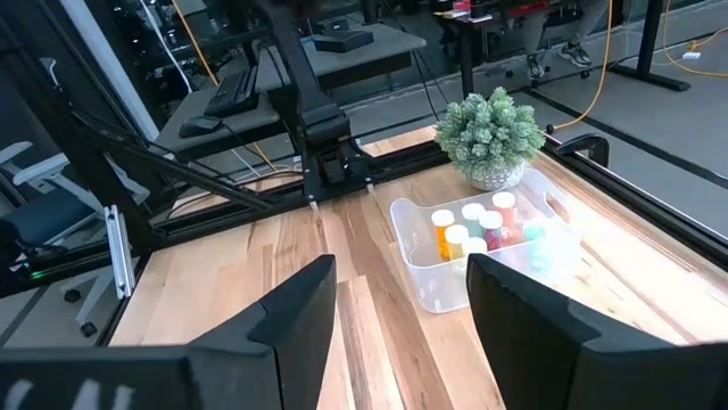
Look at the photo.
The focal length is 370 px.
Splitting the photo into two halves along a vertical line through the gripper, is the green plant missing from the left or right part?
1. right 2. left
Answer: 2
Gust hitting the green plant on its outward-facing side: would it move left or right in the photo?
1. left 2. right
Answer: 1
